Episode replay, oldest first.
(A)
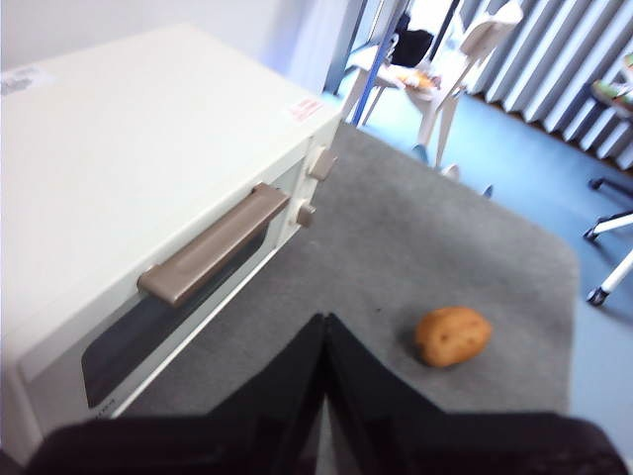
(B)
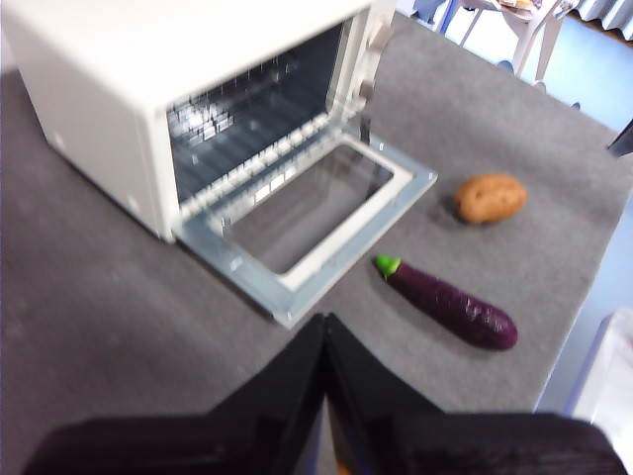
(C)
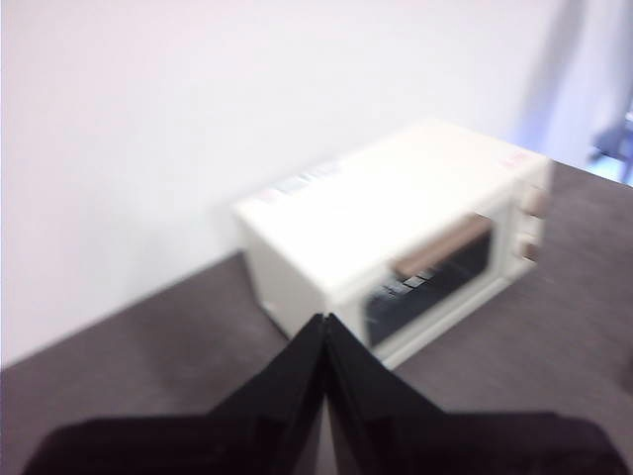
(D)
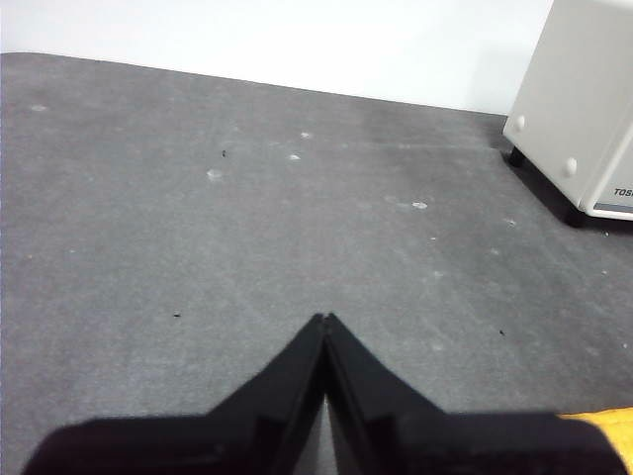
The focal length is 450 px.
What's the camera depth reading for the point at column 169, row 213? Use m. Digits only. 0.371
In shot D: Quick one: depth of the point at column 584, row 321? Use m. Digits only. 0.340
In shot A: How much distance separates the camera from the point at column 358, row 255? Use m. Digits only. 0.612
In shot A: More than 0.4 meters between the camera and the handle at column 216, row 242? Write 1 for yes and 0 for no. 0
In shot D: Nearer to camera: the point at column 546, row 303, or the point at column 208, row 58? point at column 546, row 303
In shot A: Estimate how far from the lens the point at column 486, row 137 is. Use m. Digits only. 2.785
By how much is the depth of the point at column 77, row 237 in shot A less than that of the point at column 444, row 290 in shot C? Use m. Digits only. 0.309
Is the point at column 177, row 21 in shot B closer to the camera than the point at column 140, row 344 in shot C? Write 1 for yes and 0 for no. 1
